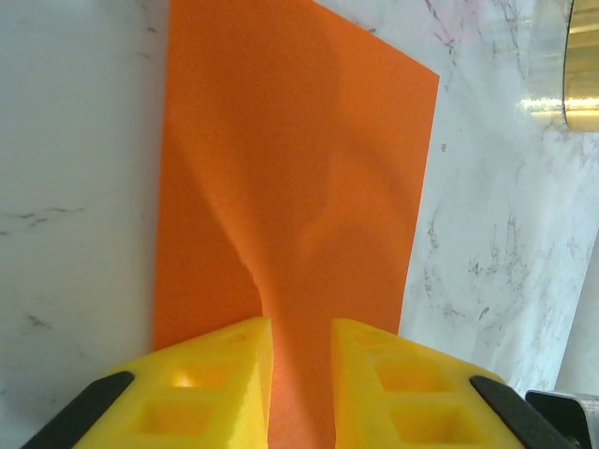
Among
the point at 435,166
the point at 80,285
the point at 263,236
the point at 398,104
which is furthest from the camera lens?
the point at 435,166

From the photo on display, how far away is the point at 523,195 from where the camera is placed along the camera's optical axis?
230 millimetres

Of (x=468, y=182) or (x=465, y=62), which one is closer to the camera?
(x=465, y=62)

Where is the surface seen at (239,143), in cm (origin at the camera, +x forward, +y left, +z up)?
(7.8, 1.3, 1.7)

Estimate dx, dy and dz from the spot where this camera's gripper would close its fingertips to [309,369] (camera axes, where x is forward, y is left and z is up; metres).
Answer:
(0.013, -0.002, -0.014)

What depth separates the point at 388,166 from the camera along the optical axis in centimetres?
11.8

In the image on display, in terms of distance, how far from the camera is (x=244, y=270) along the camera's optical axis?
8.6cm

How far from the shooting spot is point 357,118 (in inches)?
4.05

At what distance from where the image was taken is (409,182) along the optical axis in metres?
0.128

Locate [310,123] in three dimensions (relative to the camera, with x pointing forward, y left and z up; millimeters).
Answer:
(91, -3, 25)

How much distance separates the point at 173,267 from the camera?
0.073 m

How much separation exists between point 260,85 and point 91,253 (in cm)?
4.7

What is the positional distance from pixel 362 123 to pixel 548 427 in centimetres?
8.0

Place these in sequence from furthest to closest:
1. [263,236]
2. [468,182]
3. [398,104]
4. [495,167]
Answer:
[495,167] > [468,182] > [398,104] > [263,236]

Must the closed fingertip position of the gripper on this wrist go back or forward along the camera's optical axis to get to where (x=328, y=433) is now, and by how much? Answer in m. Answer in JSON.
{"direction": "forward", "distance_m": 0.026}

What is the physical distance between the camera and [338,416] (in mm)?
84

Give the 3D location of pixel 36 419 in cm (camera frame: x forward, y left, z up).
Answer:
(6.2, 4.5, -3.3)

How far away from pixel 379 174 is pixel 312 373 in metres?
0.064

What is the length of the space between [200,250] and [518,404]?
0.204 ft

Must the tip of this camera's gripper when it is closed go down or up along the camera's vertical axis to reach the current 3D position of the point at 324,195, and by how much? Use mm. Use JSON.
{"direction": "up", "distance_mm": 37}

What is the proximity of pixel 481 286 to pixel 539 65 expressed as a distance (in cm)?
12.8

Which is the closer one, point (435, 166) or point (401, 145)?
point (401, 145)

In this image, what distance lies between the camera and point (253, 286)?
3.49 inches

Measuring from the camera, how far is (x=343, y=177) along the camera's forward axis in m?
0.103

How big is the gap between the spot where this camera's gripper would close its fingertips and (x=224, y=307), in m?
0.024

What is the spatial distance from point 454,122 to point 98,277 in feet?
0.446

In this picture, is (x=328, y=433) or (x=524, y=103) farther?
(x=524, y=103)
